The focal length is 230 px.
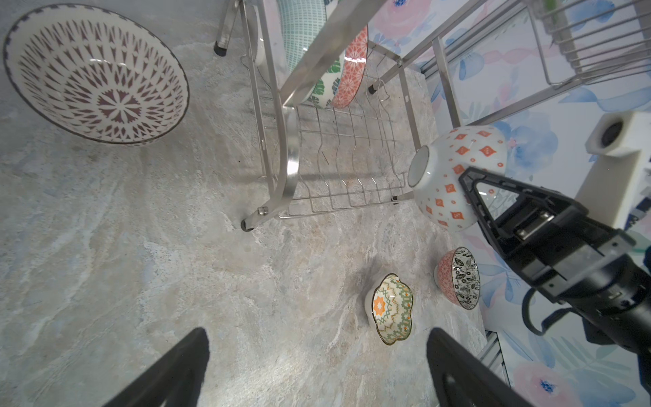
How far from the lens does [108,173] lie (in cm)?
22.4

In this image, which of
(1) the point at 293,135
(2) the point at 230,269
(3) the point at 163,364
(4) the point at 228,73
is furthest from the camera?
(4) the point at 228,73

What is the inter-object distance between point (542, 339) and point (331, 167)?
0.655 metres

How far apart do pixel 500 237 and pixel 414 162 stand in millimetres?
115

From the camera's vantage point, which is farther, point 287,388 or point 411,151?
point 411,151

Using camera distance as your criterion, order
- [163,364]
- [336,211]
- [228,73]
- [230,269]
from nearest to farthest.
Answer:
[163,364]
[230,269]
[228,73]
[336,211]

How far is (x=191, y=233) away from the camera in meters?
0.256

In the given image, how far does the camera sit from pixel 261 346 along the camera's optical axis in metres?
0.277

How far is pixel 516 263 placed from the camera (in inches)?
7.74

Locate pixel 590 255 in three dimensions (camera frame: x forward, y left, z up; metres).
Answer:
(0.169, -0.200, -0.032)

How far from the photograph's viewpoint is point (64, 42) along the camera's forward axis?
194 mm

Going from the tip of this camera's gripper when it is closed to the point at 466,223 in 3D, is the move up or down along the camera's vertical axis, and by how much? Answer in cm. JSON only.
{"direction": "up", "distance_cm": 3.6}

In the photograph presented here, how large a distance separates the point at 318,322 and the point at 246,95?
0.320 metres

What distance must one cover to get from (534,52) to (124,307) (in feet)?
2.778

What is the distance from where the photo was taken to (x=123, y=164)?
232mm

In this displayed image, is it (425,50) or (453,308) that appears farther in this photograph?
(453,308)

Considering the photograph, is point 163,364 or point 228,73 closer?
point 163,364

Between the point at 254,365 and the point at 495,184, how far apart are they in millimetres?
312

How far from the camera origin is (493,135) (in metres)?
0.226

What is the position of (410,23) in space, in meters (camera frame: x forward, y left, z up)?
(0.527, -0.208, 0.400)

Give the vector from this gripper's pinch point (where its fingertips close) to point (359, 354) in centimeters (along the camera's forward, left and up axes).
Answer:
(26.3, -6.2, -16.3)

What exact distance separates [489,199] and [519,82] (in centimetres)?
52.8

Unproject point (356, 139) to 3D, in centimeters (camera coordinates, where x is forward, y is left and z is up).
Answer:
(44.1, -6.9, 12.4)

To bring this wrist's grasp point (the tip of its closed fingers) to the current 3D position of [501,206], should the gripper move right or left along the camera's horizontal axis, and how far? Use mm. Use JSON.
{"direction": "right", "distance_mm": 180}

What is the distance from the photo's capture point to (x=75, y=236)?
204 millimetres

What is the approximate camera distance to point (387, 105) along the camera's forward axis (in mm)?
522

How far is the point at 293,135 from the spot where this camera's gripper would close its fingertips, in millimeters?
131
